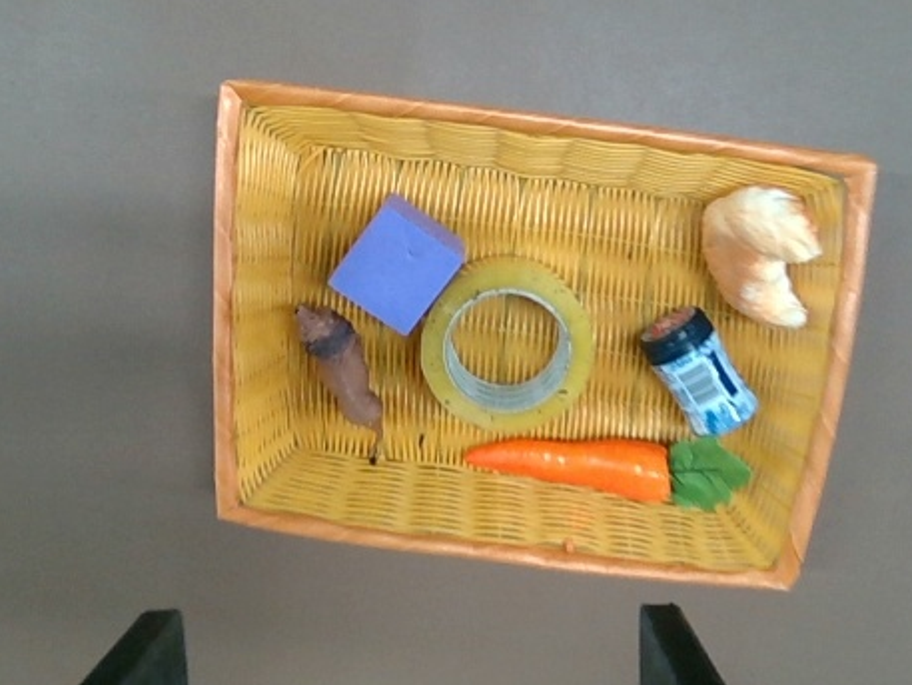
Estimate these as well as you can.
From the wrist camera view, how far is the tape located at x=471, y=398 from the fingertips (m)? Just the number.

0.346

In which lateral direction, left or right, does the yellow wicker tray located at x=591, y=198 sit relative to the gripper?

right

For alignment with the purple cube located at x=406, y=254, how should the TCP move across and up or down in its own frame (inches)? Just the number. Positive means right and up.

[-0.9, 2.9]

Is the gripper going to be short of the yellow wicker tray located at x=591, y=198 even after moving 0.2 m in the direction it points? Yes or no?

yes

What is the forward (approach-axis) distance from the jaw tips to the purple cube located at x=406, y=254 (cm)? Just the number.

31.8

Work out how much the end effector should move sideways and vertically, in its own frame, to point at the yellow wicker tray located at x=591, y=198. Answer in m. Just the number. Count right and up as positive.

[0.099, 0.110]

